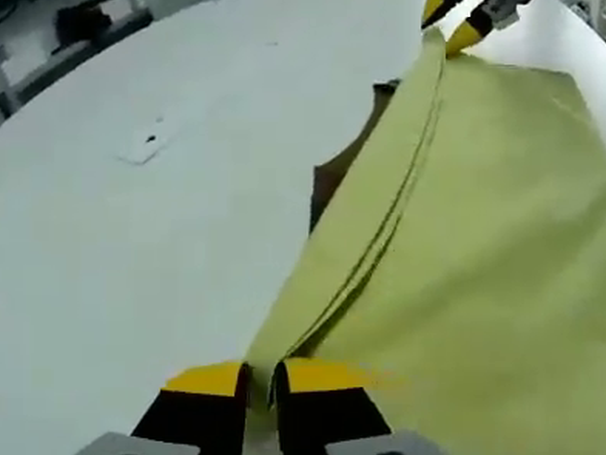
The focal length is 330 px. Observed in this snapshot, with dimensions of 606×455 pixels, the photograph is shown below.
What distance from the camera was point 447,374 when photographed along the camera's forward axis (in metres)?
0.107

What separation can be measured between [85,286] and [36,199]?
0.518 feet

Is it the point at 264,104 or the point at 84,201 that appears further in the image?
the point at 264,104

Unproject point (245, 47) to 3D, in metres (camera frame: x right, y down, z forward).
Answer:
(-0.073, -0.251, 0.401)

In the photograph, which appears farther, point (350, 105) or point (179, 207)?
point (350, 105)

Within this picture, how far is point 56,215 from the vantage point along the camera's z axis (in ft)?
0.718

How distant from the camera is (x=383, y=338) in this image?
0.123 metres

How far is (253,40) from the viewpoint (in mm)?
417

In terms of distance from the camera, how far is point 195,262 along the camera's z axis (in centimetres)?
17.2

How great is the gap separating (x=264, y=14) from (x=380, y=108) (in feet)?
1.475

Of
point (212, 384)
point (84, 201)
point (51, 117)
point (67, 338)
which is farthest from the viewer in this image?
point (51, 117)

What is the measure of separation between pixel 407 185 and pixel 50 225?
0.269m

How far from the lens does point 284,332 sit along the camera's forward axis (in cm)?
12.7

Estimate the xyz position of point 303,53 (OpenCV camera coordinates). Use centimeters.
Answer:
(0.5, -20.7, 35.2)

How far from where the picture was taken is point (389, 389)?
0.359 feet

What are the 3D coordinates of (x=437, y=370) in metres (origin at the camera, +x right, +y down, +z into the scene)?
(0.053, 0.054, 0.109)

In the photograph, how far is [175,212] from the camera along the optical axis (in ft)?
0.657

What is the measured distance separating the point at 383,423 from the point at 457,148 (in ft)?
0.574

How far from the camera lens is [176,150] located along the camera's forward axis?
248 mm

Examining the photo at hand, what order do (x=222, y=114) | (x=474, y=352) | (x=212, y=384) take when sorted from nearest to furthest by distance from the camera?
(x=212, y=384) < (x=474, y=352) < (x=222, y=114)

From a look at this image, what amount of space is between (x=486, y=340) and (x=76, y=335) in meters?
0.204

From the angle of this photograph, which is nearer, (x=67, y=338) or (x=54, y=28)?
(x=67, y=338)

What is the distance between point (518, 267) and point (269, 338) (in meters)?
0.117
